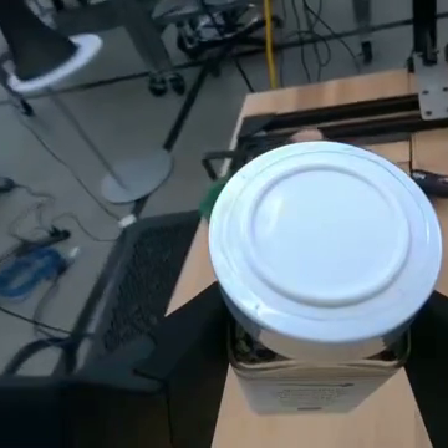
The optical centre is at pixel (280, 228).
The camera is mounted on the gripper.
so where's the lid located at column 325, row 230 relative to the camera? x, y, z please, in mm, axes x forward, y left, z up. (78, -9, 0)
